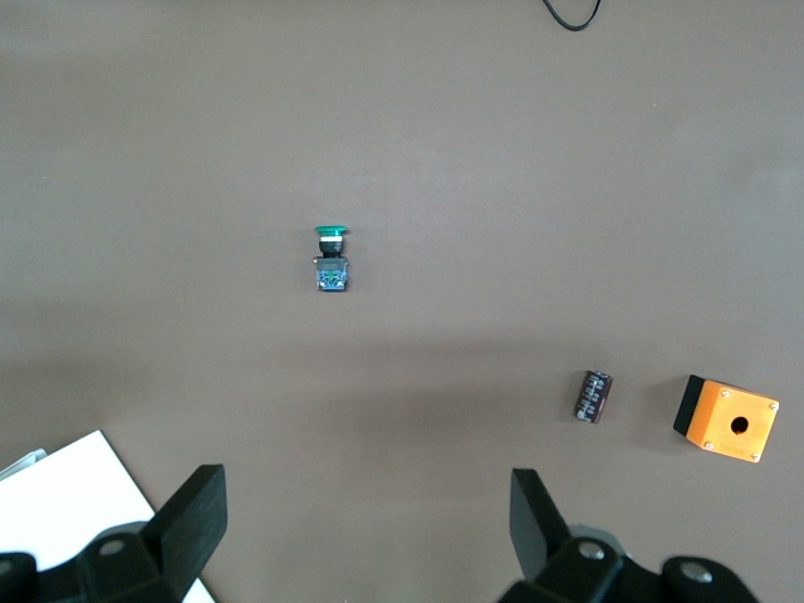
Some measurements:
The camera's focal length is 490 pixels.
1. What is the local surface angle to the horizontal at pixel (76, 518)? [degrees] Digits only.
79
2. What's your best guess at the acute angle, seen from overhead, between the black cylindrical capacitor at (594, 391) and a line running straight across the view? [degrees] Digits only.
71
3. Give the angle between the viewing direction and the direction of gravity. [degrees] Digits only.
6
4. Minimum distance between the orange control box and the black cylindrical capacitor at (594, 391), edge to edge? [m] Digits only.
0.100
